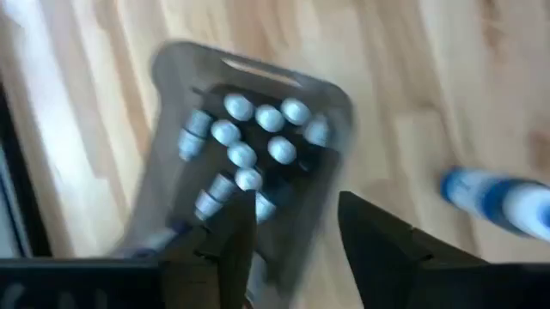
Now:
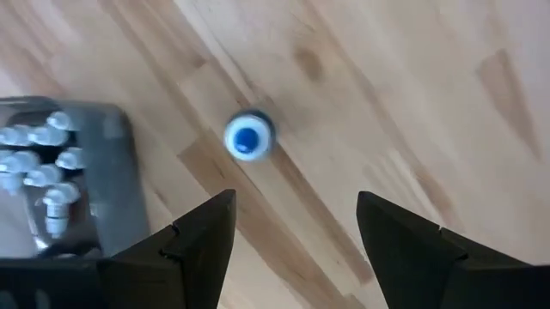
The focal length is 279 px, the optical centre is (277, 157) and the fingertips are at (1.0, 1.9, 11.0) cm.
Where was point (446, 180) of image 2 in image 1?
out of view
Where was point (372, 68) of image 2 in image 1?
out of view
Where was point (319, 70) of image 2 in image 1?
[547, 161]
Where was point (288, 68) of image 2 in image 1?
[517, 148]
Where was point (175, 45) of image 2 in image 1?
[410, 79]
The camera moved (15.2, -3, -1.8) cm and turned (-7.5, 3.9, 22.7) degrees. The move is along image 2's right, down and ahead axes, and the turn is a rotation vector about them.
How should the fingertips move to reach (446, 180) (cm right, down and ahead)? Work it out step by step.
In image 1: out of view, so can't triangulate
Depth ~ 27.7 cm
Right of the camera ~ 17.0 cm
Down from the camera ~ 2.3 cm
Offset = (right, down, depth) - fingertips = (17.0, 2.3, 27.7) - (1.0, 1.9, 11.0) = (16.0, 0.4, 16.7) cm
Is that point where the fingertips would close? no
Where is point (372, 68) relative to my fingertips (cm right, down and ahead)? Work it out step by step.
In image 1: out of view, so can't triangulate
Depth ~ 25.4 cm
Right of the camera = (x - centre x) * depth / focal length = (372 - 277) * 25.4 / 279 = 8.6 cm
Down from the camera = (y - centre y) * depth / focal length = (68 - 157) * 25.4 / 279 = -8.1 cm
Offset = (right, down, depth) - fingertips = (8.6, -8.1, 25.4) - (1.0, 1.9, 11.0) = (7.6, -10.0, 14.4) cm
Is that point where the fingertips would close? no
